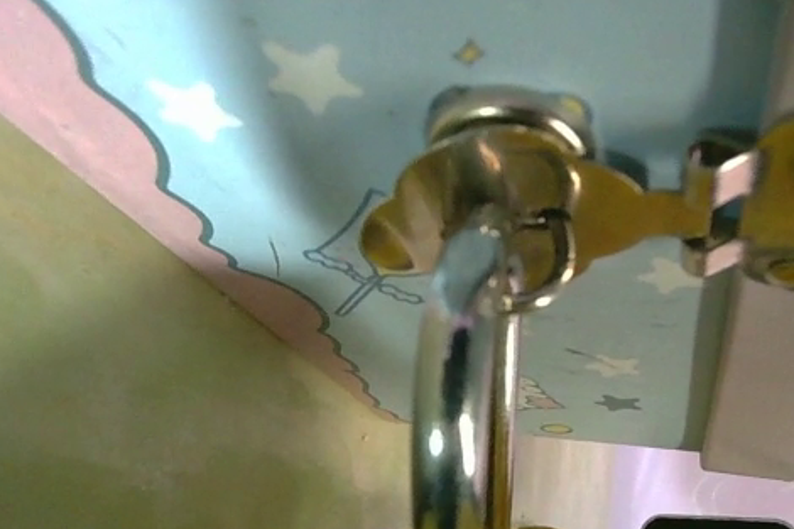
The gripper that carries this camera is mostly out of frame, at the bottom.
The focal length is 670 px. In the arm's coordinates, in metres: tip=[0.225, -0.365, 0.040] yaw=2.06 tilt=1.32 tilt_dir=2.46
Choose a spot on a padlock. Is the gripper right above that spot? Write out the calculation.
Padlock: at (465, 431)
Spot straight below the gripper: (299, 498)
Gap right in the image ≈ -0.039 m (as if seen from straight overhead; perspective puts the point's pixel right of the landing spot)
Gap up in the image ≈ 0.026 m
Image right, in the arm's axes = (cos(yaw), sin(yaw)) = (cos(2.06), sin(2.06)) = (-0.470, 0.883)
Image up, in the arm's axes = (-sin(yaw), cos(yaw)) = (-0.883, -0.470)
Move = gap right · image right + gap up · image up = -0.039 · (-0.470, 0.883) + 0.026 · (-0.883, -0.470) = (-0.005, -0.047) m
Goal = tip + move = (0.225, -0.365) + (-0.005, -0.047) = (0.220, -0.412) m
Distance to move = √((-0.005)² + (-0.047)²) = 0.047 m
Lined up (within 0.02 m)? 0.047 ≥ 0.02, so no
